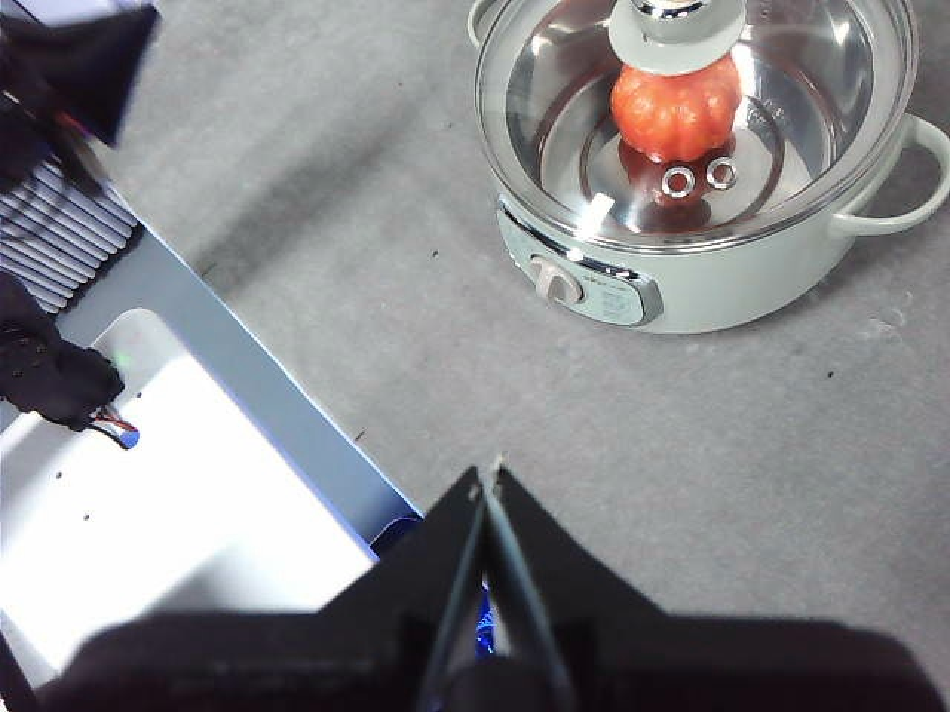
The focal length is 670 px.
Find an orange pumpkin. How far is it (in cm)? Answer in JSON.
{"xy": [668, 117], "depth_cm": 39.5}
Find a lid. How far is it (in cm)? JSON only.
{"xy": [826, 67], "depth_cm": 41.6}
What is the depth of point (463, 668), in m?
0.073
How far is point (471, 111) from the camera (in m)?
0.580
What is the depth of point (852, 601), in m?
0.390
